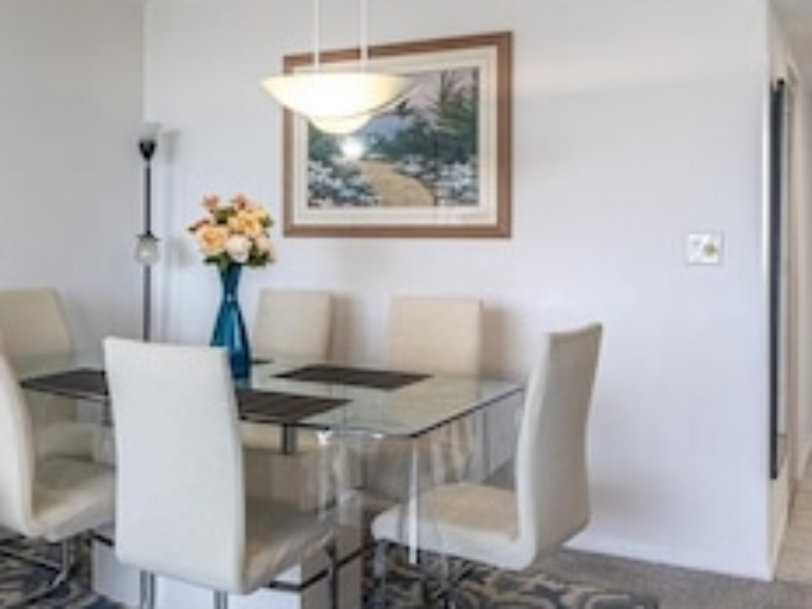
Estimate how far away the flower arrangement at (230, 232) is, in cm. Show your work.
Edge pixels: (186, 232), (275, 232)
True size: about 30.0 cm
Size in pixels = 275 - 186 = 89 px
Focal length: about 940 px
Depth = focal length * true size / size in pixels = 940 * 30.0 / 89 = 316.9 cm
